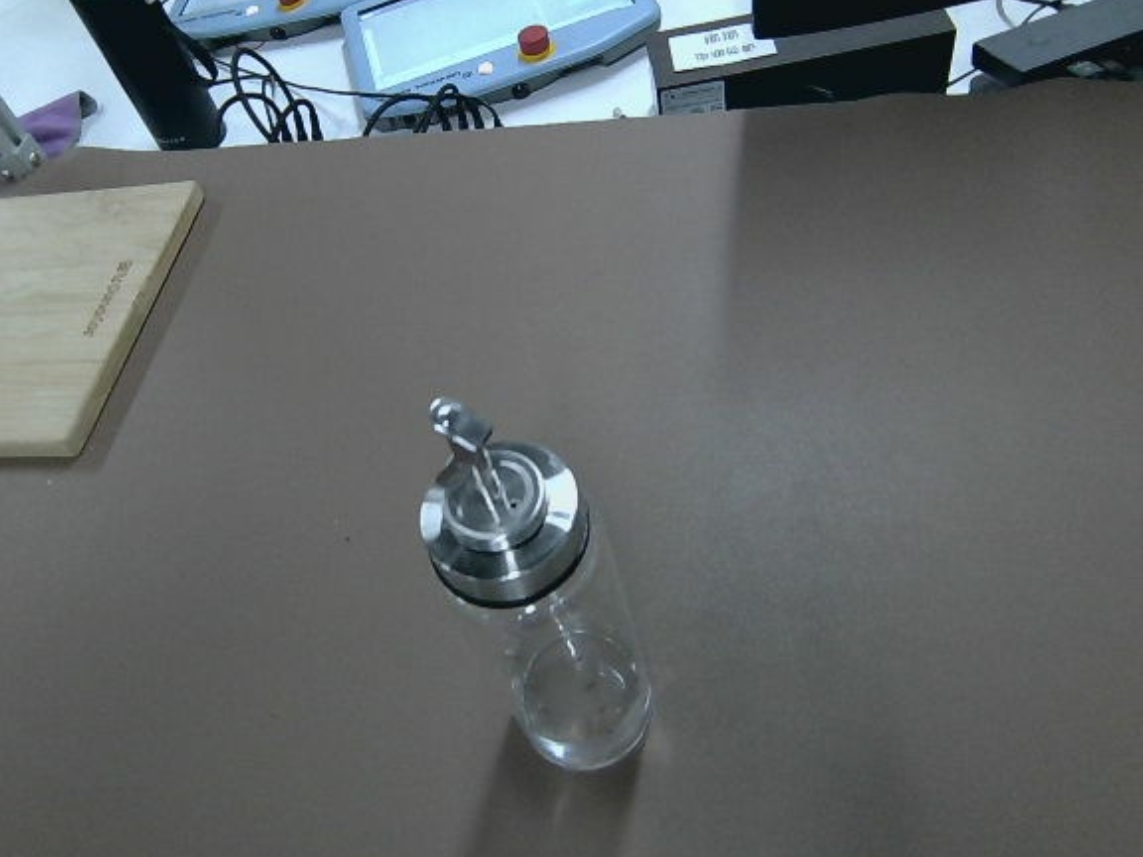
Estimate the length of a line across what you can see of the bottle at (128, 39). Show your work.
True size ≈ 6.8 cm
Edge pixels: (104, 54), (167, 15)
Size in pixels = √((167 - 104)² + (54 - 15)²) = 74 px
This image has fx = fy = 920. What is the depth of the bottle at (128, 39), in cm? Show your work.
Depth = focal length × true size / size in pixels = 920 × 6.8 / 74 = 84.5 cm
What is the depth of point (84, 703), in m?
0.46
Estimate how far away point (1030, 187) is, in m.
0.53
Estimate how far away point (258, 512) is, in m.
0.51
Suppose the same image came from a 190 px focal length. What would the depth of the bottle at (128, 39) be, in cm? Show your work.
Depth = focal length × true size / size in pixels = 190 × 6.8 / 74 = 17.5 cm
